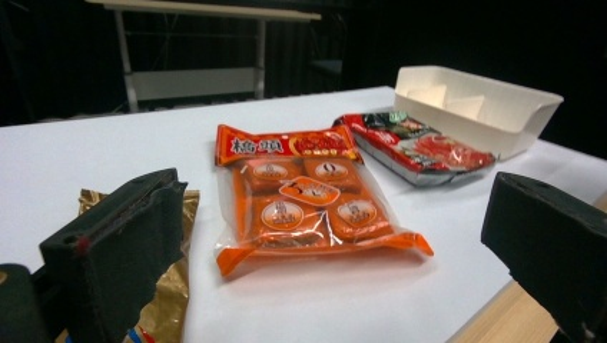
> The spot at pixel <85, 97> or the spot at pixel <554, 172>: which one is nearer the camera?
The spot at pixel <554, 172>
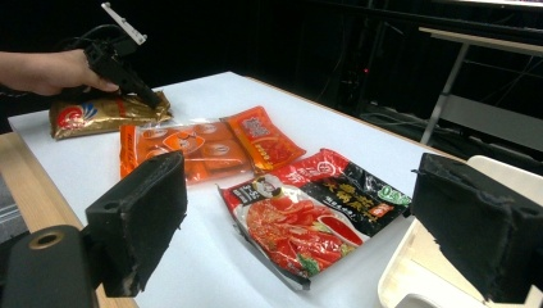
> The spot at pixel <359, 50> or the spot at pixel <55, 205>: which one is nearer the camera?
The spot at pixel <55, 205>
